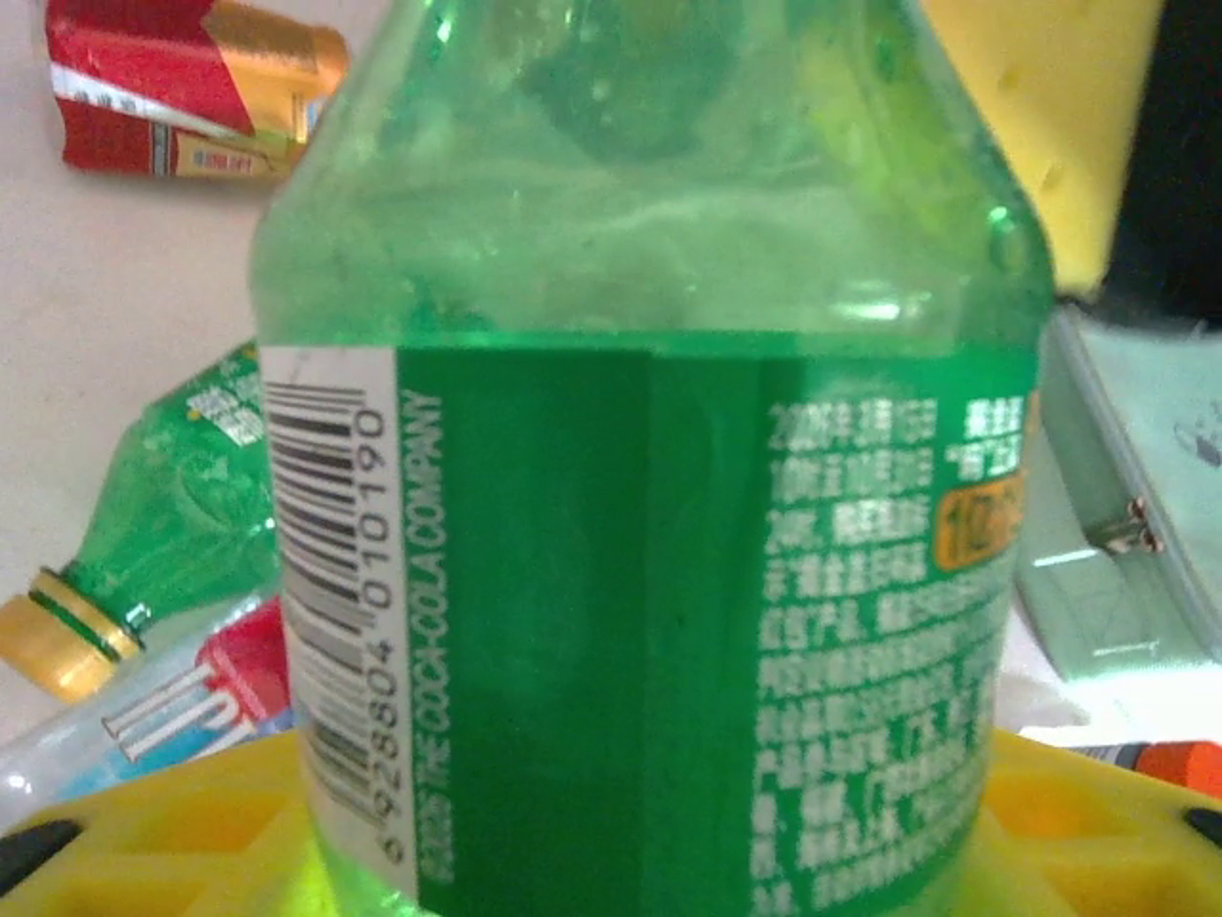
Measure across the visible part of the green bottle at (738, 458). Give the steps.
Actual size ≈ 5.1 cm
Opposite edges: (293, 458), (1020, 458)
Apparent size = 1020 - 293 = 727 px
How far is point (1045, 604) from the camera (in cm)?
41.5
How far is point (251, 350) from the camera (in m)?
0.22
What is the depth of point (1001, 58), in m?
0.12
